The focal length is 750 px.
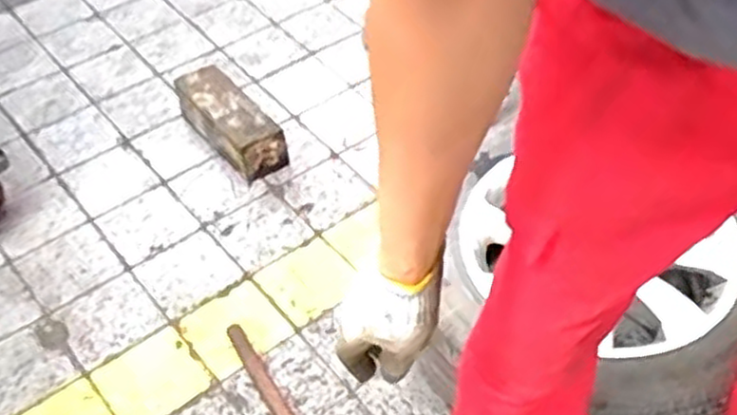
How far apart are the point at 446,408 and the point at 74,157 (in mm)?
943

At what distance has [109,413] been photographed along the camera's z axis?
3.981 feet

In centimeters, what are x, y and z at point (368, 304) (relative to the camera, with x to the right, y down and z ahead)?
(0.1, 7.9, 60.2)

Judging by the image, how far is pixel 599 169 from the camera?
57.4 cm

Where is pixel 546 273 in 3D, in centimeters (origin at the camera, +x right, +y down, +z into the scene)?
(15.6, 5.7, 63.7)

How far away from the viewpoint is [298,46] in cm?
183.5

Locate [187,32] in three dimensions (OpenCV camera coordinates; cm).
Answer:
(-41.2, -40.1, 188.7)

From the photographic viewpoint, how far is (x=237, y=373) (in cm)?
125.1

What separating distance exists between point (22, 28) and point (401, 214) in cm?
168.7

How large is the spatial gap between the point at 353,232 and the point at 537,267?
809 mm

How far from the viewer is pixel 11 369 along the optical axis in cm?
128.1

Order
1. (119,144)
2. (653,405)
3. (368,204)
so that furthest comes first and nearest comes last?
(119,144), (368,204), (653,405)

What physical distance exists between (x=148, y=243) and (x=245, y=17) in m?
0.709

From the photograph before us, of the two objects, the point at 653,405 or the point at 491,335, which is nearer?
the point at 491,335

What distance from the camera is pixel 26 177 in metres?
1.584

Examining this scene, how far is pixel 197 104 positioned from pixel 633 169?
1158 mm

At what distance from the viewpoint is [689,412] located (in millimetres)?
934

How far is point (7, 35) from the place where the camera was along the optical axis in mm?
1928

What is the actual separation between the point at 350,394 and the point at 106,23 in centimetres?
118.4

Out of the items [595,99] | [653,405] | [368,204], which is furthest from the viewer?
[368,204]

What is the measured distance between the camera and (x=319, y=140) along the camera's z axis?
5.317 feet

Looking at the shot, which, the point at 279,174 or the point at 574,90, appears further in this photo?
the point at 279,174
